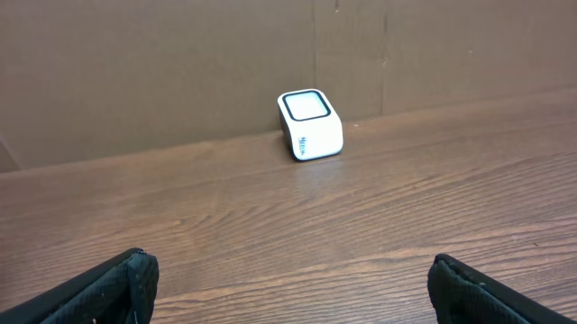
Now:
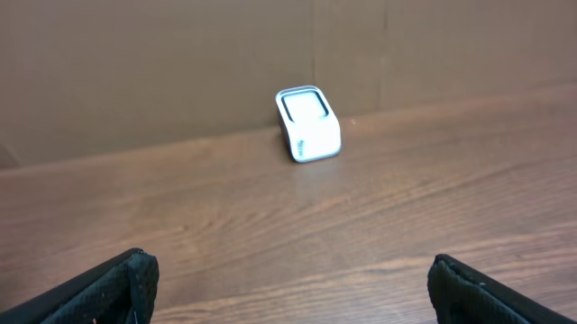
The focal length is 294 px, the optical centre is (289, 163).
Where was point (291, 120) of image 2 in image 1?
[293, 119]
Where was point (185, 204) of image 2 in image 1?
[183, 200]
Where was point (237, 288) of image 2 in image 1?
[233, 278]
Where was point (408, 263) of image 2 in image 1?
[416, 252]
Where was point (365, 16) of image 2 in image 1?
[365, 19]
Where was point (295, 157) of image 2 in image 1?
[297, 156]
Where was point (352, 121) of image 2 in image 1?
[355, 123]
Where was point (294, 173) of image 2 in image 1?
[295, 170]
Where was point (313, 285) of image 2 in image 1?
[314, 275]
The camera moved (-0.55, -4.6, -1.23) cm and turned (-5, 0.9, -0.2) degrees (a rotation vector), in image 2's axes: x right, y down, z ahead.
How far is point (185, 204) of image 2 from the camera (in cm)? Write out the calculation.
Match in image 1: (183, 200)
Lens distortion: small
Without the rotation = (183, 200) rotated by (5, -0.9, 0.2) degrees = (178, 174)
Shift in y = 174 - 204 = -30 px
Pixels from centre = 174 - 163 = 11 px
Depth = (focal length * move down - pixels from centre * move ahead) / shift = (294 * (-4.6) - 11 * (-1.23)) / (-30) = (-1352.4 - (-13.53)) / (-30) = -1338.87 / (-30) = 44.6 cm
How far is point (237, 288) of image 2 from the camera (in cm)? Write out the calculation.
Match in image 1: (233, 278)
Lens distortion: small
Without the rotation = (233, 278) rotated by (5, -0.9, 0.2) degrees = (230, 249)
Shift in y = 249 - 288 = -39 px
Pixels from centre = 249 - 163 = 86 px
Depth = (focal length * move down - pixels from centre * move ahead) / shift = (294 * (-4.6) - 86 * (-1.23)) / (-39) = (-1352.4 - (-105.78)) / (-39) = -1246.62 / (-39) = 32.0 cm
